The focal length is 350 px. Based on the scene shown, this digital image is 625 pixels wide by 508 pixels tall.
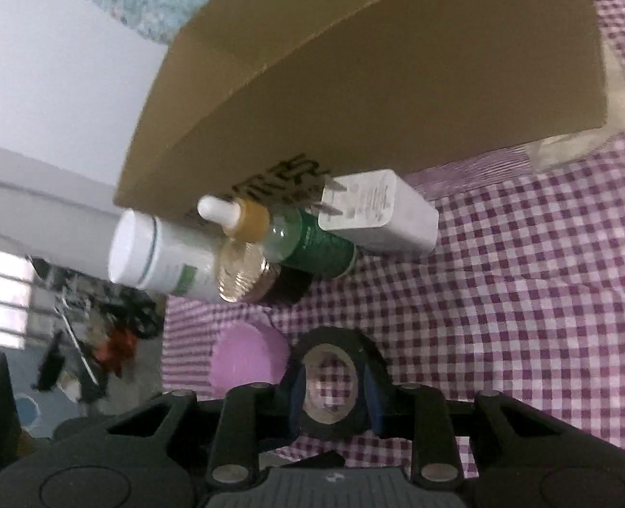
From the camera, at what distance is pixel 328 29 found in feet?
0.343

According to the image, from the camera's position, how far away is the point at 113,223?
92.9 centimetres

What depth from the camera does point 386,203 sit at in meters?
0.152

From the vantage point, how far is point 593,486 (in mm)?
38

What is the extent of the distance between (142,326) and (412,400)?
1486 mm

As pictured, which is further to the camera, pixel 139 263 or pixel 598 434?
pixel 139 263

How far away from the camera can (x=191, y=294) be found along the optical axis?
0.246 metres

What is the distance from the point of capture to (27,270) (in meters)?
1.635

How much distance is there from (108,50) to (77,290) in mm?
889

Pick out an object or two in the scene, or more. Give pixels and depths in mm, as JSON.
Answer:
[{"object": "cluttered floor", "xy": [89, 351], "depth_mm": 1195}, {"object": "roll", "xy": [334, 384], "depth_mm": 200}]

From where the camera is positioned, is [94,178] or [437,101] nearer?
[437,101]

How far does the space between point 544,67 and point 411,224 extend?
0.093m

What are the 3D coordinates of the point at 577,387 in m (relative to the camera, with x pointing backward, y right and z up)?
(-0.112, 0.110, -0.054)

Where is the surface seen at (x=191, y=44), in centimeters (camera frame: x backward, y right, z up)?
(-31.5, -12.8, 22.0)

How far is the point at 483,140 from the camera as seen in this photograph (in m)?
0.159

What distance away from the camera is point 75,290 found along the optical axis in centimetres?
117.8

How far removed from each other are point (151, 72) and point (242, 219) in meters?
1.004

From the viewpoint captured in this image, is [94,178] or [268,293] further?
[94,178]
